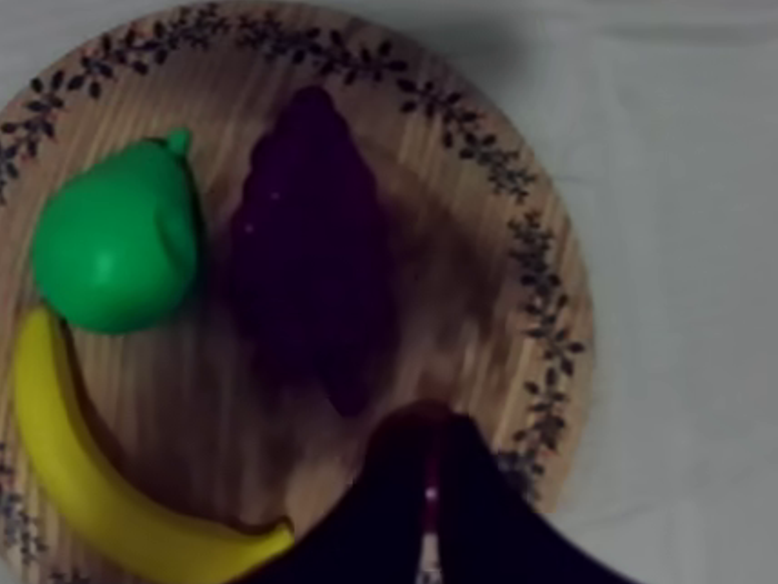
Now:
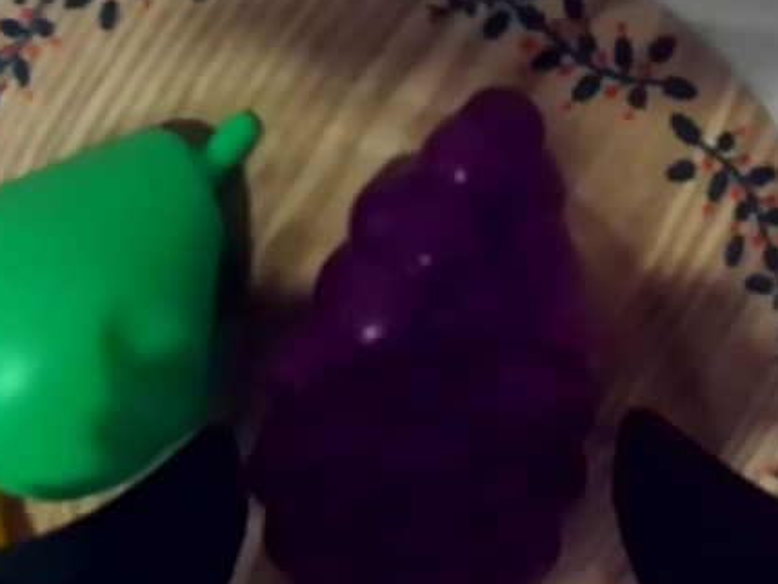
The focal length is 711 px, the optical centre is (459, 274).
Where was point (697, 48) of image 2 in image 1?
[403, 42]
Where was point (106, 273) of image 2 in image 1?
[147, 199]
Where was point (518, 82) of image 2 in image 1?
[315, 82]
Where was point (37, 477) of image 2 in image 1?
[127, 307]
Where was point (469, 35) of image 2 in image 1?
[286, 65]
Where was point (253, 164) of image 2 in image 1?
[190, 155]
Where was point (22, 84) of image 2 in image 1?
[50, 136]
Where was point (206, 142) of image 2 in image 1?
[166, 143]
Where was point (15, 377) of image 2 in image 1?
[110, 260]
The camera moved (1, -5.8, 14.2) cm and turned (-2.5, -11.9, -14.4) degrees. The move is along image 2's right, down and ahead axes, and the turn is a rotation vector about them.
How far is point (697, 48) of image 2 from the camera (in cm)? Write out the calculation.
Same point in image 1: (403, 42)
Lens distortion: too large to triangulate
Depth: about 14.9 cm
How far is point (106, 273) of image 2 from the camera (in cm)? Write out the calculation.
Same point in image 1: (147, 199)
Lens distortion: too large to triangulate
Depth: about 11.0 cm
